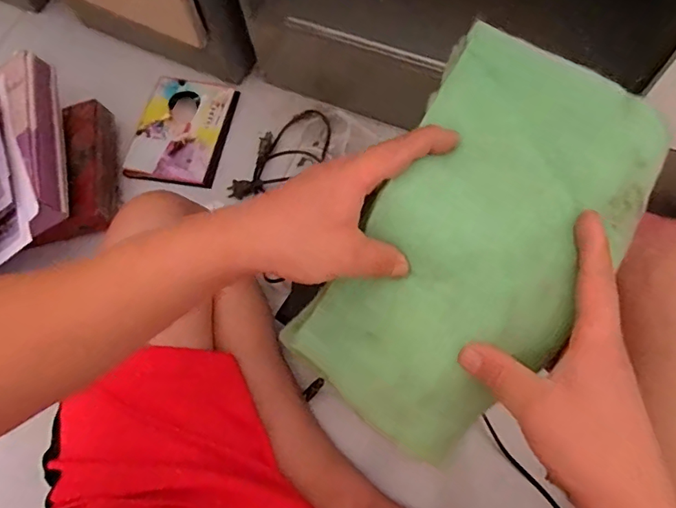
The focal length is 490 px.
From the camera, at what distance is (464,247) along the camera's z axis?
337 mm

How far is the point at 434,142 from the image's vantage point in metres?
0.336

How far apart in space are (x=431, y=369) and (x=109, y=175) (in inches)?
22.52

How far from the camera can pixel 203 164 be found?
0.737 meters

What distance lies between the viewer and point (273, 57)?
741mm

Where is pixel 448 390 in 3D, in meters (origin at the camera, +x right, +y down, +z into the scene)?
(0.078, 0.096, 0.341)

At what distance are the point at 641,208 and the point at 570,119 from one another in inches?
2.99

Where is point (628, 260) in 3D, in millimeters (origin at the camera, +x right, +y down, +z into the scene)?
(345, 7, 572)

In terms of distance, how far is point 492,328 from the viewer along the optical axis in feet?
1.076

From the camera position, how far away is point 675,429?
1.447 feet

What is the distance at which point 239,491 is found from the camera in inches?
19.11

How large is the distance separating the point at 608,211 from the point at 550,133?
6.5 centimetres

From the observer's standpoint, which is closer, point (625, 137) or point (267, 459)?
point (625, 137)

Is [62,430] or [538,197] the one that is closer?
[538,197]

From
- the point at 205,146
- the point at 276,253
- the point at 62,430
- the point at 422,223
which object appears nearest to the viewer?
the point at 276,253

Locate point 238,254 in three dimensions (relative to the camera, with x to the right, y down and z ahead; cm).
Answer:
(-6.1, 0.1, 30.1)

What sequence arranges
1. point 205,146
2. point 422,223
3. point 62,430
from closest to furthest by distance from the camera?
1. point 422,223
2. point 62,430
3. point 205,146

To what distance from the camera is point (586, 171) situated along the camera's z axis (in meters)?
0.321

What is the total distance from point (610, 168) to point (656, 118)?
4.8cm

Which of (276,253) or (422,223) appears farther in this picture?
(422,223)

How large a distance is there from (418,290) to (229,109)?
535 mm

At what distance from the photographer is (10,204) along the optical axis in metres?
0.585

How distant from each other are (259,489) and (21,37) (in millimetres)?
838
